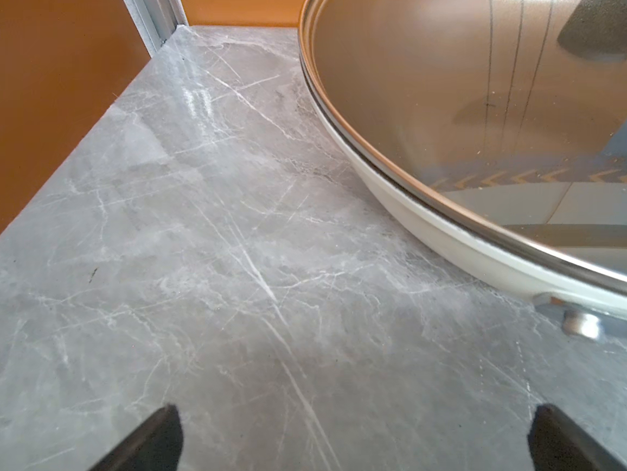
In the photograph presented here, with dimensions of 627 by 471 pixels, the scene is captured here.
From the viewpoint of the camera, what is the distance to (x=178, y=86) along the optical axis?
33.9 cm

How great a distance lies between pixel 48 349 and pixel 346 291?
0.15m

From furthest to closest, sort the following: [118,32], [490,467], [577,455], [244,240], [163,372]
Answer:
[118,32] > [244,240] > [163,372] > [490,467] > [577,455]

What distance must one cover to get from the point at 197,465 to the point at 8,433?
9.1 centimetres

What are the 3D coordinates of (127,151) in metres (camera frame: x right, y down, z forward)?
(-0.139, -0.061, 0.295)

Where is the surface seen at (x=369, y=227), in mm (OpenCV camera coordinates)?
(35, -5, 220)

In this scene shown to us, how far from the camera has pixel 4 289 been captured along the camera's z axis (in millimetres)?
235

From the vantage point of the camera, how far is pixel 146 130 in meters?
0.31

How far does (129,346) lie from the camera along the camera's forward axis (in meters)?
0.20

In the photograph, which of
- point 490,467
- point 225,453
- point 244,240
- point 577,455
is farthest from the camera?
point 244,240

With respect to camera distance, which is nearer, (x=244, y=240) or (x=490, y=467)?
(x=490, y=467)

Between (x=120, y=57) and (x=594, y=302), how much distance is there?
1.486ft

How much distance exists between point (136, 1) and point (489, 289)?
440 millimetres

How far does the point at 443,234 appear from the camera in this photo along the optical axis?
0.376 ft

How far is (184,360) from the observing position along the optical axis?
0.631ft

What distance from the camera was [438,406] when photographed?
0.16 meters

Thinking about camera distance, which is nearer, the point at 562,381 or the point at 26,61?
the point at 562,381

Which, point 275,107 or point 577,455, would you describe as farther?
point 275,107

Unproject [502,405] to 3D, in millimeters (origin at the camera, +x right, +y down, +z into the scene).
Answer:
(84, 70, 155)

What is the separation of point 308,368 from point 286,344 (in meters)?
0.02

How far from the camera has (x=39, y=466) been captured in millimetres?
176

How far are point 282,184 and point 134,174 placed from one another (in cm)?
11.0

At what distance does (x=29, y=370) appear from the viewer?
0.20 m
